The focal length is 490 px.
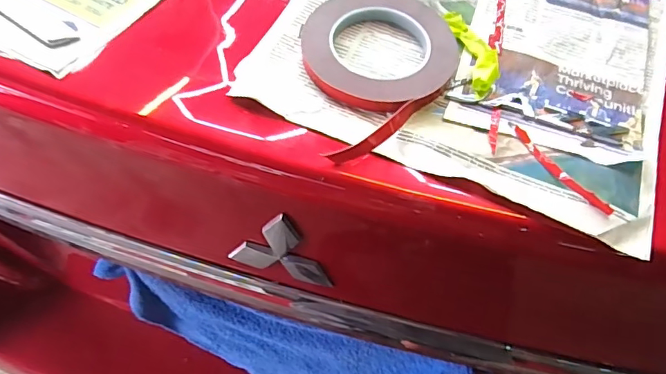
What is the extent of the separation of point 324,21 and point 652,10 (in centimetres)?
31.0

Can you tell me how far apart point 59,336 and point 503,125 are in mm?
730

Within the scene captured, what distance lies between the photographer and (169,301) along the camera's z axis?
1.944 ft

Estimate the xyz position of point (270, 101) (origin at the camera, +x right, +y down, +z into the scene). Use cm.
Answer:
(-4.5, -6.3, 36.1)

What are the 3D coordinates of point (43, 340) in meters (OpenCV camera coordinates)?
(-0.428, 0.227, 0.761)

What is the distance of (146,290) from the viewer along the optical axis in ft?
1.948

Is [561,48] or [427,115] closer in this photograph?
[427,115]

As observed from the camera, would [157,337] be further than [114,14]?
Yes

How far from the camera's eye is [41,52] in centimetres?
38.5

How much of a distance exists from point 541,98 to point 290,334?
0.376 metres

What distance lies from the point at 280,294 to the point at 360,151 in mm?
206

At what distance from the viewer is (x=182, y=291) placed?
576mm

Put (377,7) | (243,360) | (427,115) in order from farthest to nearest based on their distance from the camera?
(243,360), (377,7), (427,115)

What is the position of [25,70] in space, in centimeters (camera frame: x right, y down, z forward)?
(-22.4, -8.6, 37.0)

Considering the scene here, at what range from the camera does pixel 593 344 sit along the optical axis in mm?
1140

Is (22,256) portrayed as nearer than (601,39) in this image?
No

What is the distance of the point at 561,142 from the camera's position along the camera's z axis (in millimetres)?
357

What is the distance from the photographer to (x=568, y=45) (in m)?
0.415

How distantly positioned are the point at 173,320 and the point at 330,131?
39.5 centimetres

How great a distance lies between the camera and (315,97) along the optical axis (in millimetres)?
369

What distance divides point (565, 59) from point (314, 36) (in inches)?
8.46

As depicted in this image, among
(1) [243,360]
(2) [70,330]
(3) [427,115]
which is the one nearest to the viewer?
(3) [427,115]

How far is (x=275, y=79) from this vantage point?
375 mm
